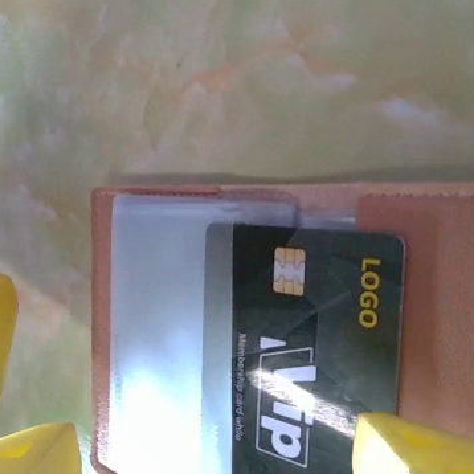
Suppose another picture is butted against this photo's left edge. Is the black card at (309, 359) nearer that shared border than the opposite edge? no
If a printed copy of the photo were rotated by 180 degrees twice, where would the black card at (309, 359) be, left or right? right
